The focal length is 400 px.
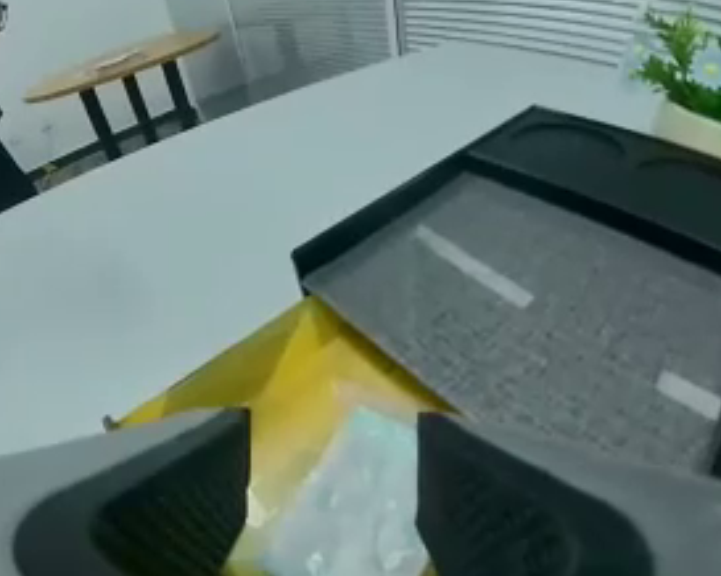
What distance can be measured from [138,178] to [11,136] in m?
2.813

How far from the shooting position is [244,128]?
54.9 centimetres

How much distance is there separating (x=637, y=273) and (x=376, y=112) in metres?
0.443

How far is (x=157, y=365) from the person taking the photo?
255 millimetres

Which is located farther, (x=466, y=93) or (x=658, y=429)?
(x=466, y=93)

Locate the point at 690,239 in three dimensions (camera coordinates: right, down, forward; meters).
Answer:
(0.175, -0.019, 0.179)

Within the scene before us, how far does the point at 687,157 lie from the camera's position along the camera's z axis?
0.227 metres

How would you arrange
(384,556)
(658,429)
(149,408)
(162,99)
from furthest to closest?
(162,99)
(149,408)
(384,556)
(658,429)

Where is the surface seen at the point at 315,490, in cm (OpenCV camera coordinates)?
(-2.0, 9.7, 18.6)

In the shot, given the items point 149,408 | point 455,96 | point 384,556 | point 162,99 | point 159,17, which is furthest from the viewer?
point 162,99

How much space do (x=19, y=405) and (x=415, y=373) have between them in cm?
27.6

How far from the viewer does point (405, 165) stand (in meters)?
0.413

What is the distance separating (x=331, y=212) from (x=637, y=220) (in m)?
0.248

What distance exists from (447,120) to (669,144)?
11.80 inches

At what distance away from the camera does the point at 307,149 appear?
0.469 m

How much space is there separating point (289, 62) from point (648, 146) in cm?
158.2

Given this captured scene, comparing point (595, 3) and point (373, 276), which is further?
point (595, 3)

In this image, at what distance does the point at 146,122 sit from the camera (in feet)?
5.734

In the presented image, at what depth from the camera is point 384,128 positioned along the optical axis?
488mm

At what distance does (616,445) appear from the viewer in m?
0.131

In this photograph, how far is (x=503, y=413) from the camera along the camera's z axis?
5.83 inches

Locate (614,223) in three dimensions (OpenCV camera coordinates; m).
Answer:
(0.146, -0.033, 0.208)

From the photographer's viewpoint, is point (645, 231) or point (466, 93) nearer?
point (645, 231)
